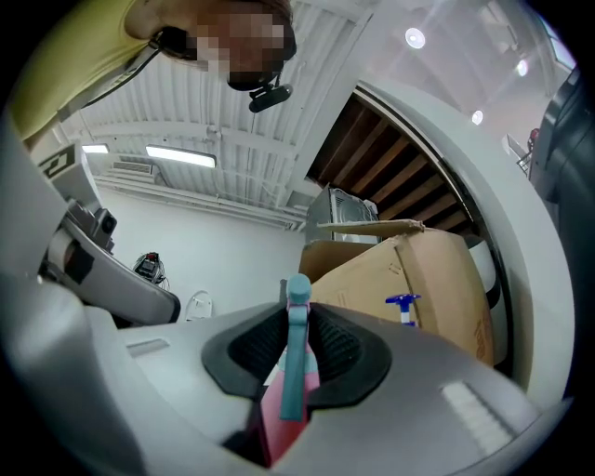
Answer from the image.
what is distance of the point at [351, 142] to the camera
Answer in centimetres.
139.0
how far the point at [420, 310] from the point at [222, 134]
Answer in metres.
2.160
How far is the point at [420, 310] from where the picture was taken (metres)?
0.131
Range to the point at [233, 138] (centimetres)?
145.7
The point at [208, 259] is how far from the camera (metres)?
2.231
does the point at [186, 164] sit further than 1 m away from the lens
yes
